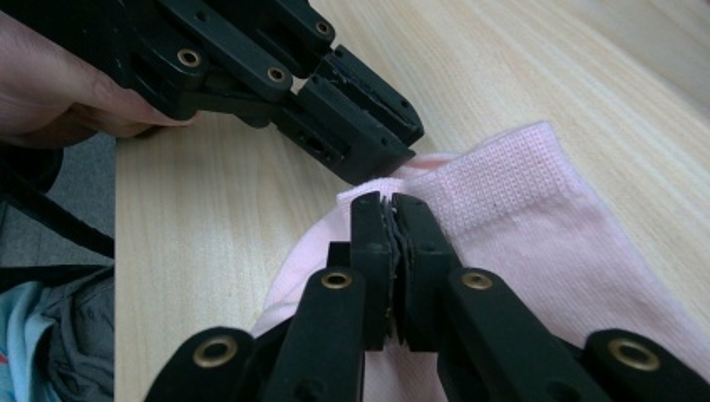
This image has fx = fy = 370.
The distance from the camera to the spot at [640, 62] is 15cm.
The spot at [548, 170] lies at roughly 9cm from the camera.
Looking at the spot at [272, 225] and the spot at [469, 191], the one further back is the spot at [272, 225].
